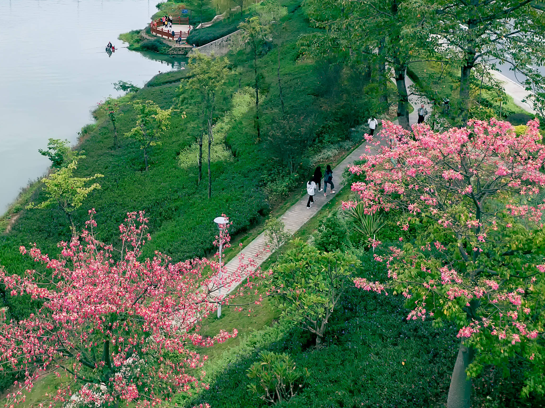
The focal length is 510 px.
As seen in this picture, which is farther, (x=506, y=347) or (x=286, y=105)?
(x=286, y=105)

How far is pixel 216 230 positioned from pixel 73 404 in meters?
11.2

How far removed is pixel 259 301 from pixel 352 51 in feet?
47.2

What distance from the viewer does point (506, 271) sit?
7613 millimetres

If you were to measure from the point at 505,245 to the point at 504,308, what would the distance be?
3.21 ft

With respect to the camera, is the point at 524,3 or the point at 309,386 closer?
the point at 309,386

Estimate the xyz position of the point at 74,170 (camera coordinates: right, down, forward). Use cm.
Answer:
(-1087, -183, 2767)

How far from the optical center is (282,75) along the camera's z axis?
37006 millimetres

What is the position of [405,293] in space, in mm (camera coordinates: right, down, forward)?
(2152, 1453, 8443)

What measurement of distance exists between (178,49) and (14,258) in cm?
4726

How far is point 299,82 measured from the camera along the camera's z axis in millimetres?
34449

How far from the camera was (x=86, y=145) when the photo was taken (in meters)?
31.7

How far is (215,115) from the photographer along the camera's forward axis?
27.5 meters

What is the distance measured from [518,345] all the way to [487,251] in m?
1.46

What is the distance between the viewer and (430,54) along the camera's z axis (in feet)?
54.2

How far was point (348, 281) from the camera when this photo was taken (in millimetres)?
13669

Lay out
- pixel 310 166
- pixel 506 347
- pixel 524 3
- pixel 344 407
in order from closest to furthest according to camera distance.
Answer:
pixel 506 347, pixel 344 407, pixel 524 3, pixel 310 166

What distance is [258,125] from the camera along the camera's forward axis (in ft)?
92.3

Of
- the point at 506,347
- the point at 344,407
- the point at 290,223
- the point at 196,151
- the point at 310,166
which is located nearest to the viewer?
the point at 506,347

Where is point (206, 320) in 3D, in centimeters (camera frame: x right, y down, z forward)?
(-203, 359, 1569)

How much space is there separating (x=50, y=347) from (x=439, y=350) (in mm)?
7996

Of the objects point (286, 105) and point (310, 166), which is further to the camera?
point (286, 105)

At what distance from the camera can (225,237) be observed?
12559mm
